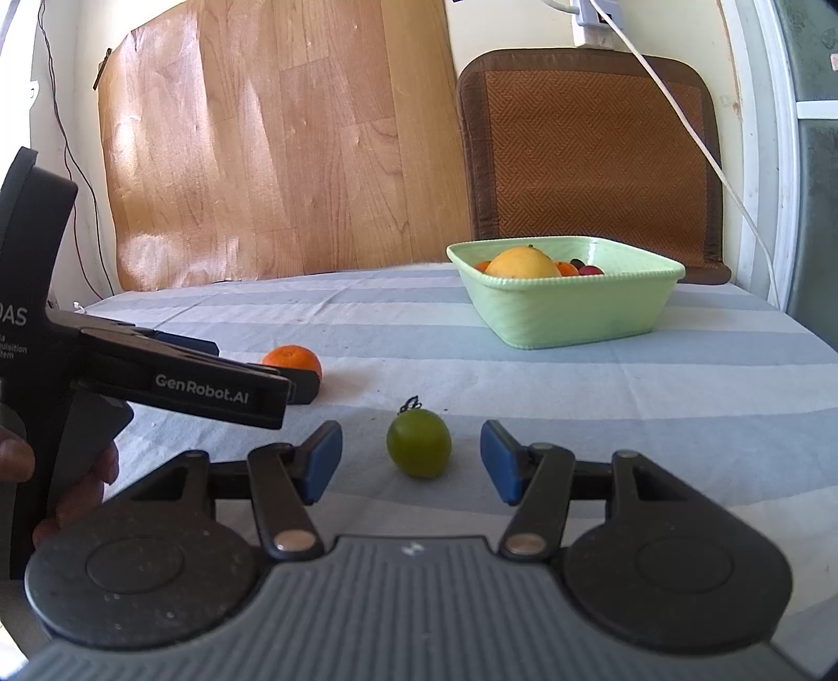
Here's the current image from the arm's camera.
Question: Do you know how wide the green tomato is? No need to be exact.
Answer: 0.03 metres.

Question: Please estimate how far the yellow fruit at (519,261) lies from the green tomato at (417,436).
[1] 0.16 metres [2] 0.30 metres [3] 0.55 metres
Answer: [1] 0.16 metres

